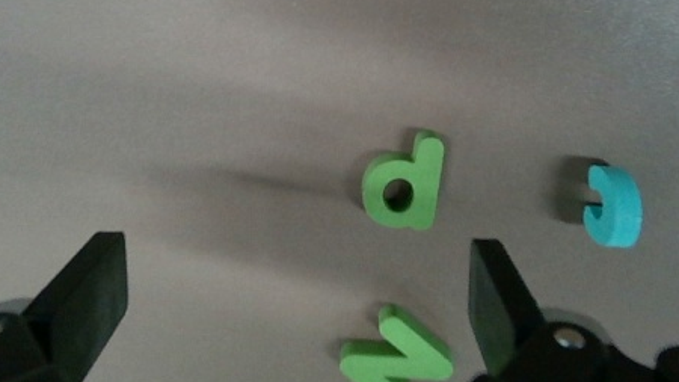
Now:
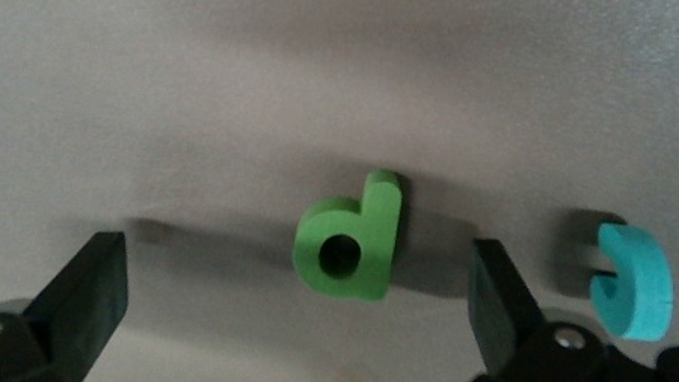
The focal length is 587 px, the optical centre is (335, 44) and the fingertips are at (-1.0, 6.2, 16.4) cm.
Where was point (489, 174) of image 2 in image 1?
[505, 131]
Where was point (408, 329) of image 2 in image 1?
[449, 251]
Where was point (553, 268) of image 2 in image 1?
[554, 200]
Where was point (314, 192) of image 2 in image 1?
[371, 145]
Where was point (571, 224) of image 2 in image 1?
[567, 167]
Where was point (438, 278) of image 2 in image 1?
[470, 209]
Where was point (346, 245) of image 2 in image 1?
[402, 186]
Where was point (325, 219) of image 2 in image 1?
[387, 167]
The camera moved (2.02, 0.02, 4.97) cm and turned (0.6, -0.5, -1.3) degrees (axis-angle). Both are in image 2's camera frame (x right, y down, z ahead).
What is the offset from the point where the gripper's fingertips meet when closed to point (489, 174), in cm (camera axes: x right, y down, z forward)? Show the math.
Same point in image 1: (505, 131)
Lens distortion: small
Corrected for the turn = (505, 131) rotated by (-0.6, 0.5, 1.3) degrees = (509, 141)
Disparity in y = 141 - 174 = -33 px
Pixels from centre = 141 - 44 = 97 px
Depth = (focal length * move down - pixels from centre * move ahead) / disparity = (587 * 0.02 - 97 * 4.97) / (-33) = (11.74 - 482.09) / (-33) = -470.35 / (-33) = 14.3 cm
Right of the camera = (x - centre x) * depth / focal length = (489 - 335) * 14.3 / 587 = 3.8 cm
Down from the camera = (y - centre y) * depth / focal length = (174 - 44) * 14.3 / 587 = 3.2 cm
From the fingertips = (right, down, depth) - fingertips = (3.8, 3.2, 14.3) - (-1.0, 6.2, 16.4) = (4.8, -3.0, -2.1) cm
Between the fingers? no
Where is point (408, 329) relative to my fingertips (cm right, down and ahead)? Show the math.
Same point in image 1: (449, 251)
Lens distortion: small
Corrected for the turn = (449, 251) rotated by (-0.6, 0.5, 1.3) degrees = (450, 261)
Disparity in y = 261 - 329 = -68 px
Pixels from centre = 261 - 44 = 217 px
Depth = (focal length * move down - pixels from centre * move ahead) / disparity = (587 * 0.02 - 217 * 4.97) / (-68) = (11.74 - 1078.49) / (-68) = -1066.75 / (-68) = 15.7 cm
Right of the camera = (x - centre x) * depth / focal length = (408 - 335) * 15.7 / 587 = 2.0 cm
Down from the camera = (y - centre y) * depth / focal length = (329 - 44) * 15.7 / 587 = 7.6 cm
From the fingertips = (right, down, depth) - fingertips = (2.0, 7.6, 15.7) - (-1.0, 6.2, 16.4) = (3.0, 1.4, -0.7) cm
Between the fingers? maybe
